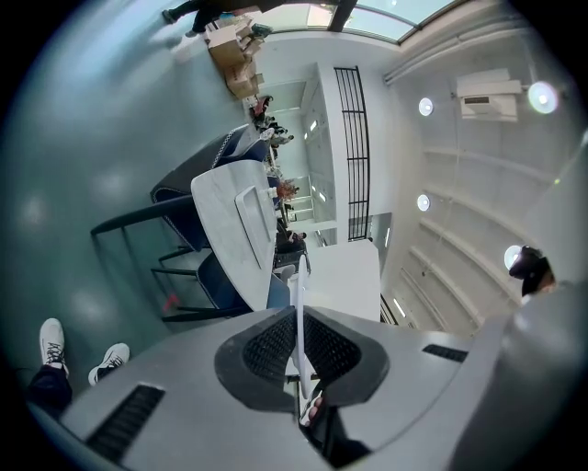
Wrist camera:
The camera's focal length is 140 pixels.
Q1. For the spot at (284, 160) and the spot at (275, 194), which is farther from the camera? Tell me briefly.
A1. The more distant is the spot at (284, 160).

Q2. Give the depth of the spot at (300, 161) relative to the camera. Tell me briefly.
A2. 6.04 m or so.

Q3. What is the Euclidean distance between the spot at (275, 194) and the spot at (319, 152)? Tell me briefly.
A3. About 4.56 m, straight-line.

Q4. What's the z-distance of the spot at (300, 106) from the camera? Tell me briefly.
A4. The camera is 4.63 m from the spot at (300, 106).

